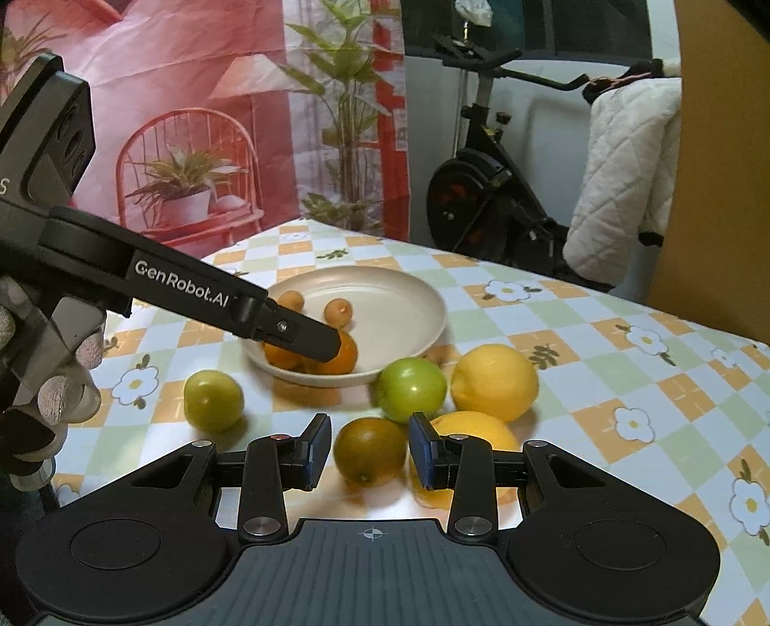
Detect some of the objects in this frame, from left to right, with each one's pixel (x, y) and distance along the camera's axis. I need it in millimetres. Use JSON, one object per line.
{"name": "yellow fruit", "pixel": [213, 401], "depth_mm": 229}
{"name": "small brown round fruit", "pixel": [281, 358], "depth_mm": 284}
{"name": "small brown round fruit", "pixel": [293, 300], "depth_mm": 362}
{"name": "small brown round fruit", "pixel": [338, 313], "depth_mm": 333}
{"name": "small brown round fruit", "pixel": [368, 452], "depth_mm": 192}
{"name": "white bowl", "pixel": [396, 315], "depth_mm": 361}
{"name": "green apple", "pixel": [407, 386], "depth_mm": 232}
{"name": "black exercise bike", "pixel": [480, 205], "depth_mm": 1166}
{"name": "yellow fruit", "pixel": [489, 428], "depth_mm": 177}
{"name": "yellow fruit", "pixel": [498, 381], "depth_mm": 213}
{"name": "white quilted jacket", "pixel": [629, 179], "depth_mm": 528}

